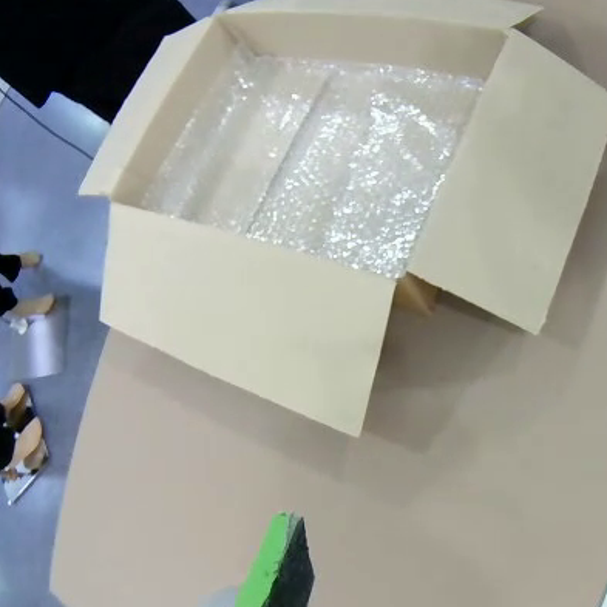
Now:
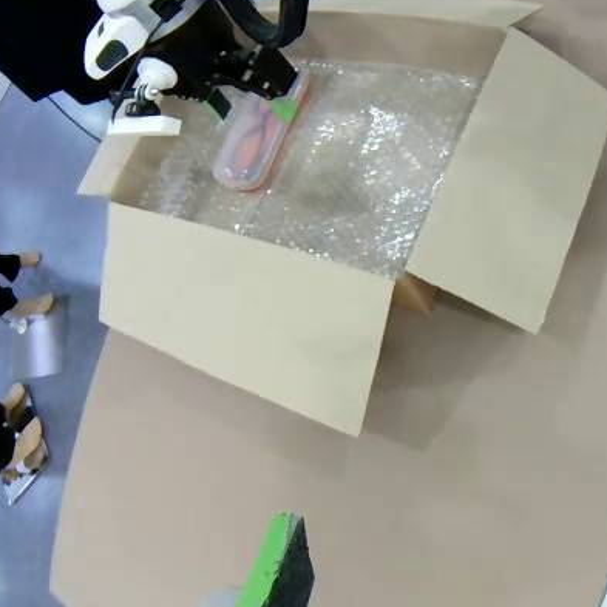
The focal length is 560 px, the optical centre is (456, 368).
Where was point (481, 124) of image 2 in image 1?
[482, 125]
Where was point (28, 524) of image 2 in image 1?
[28, 524]
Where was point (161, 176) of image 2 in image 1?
[162, 177]
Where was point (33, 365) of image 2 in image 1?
[33, 365]
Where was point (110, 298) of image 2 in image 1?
[110, 298]
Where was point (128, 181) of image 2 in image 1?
[130, 181]
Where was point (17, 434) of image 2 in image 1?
[17, 435]
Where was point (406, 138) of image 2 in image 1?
[407, 139]
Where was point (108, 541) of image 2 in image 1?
[109, 541]
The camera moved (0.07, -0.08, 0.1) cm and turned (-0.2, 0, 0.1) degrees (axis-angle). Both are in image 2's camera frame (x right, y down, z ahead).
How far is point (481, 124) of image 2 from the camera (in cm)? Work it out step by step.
In image 1: (482, 125)
Lens distortion: too large to triangulate
Estimated depth ≈ 41.4 cm
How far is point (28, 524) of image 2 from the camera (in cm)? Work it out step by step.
In image 1: (28, 524)
Lens distortion: too large to triangulate
Estimated depth ≈ 158.5 cm
